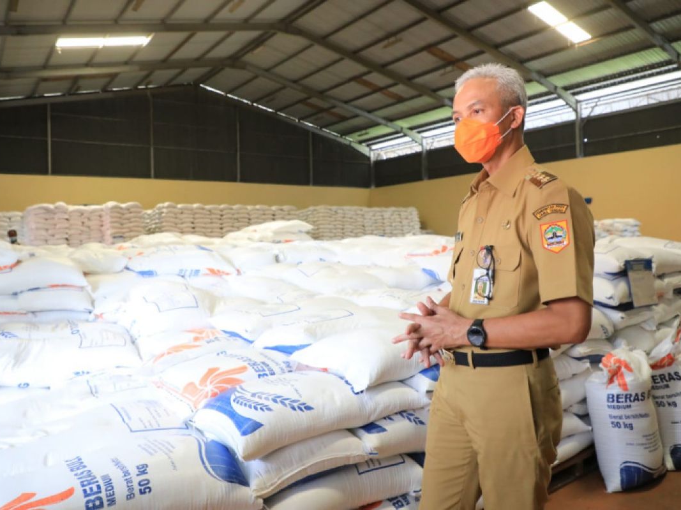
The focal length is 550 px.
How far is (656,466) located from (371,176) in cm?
1233

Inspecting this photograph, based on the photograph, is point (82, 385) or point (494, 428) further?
point (82, 385)

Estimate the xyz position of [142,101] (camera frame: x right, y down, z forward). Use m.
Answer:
(-3.91, -3.05, 10.82)

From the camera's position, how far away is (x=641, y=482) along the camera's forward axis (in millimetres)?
2294

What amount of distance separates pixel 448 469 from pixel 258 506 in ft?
1.58

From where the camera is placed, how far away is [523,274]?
44.7 inches

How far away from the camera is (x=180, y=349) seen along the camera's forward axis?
217cm

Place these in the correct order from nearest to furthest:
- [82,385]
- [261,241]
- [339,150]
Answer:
[82,385], [261,241], [339,150]

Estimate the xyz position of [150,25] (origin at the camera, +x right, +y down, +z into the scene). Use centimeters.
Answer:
(-252, -305, 725)

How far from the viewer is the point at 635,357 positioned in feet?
7.72

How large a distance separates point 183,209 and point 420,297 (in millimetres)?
5747

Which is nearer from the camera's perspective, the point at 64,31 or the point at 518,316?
the point at 518,316

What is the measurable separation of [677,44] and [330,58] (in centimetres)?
533

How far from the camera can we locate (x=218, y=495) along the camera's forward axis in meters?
1.29

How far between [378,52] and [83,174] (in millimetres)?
5746

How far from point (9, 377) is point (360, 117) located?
36.5 feet

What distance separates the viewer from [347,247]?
4.44 metres

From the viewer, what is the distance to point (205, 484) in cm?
128

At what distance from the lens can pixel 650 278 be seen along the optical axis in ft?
8.36

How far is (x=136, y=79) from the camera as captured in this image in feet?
33.3

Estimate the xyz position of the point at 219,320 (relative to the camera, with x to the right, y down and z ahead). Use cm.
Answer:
(-56, 30, 256)

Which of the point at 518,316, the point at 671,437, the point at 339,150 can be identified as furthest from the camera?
the point at 339,150

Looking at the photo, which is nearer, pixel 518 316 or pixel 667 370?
pixel 518 316
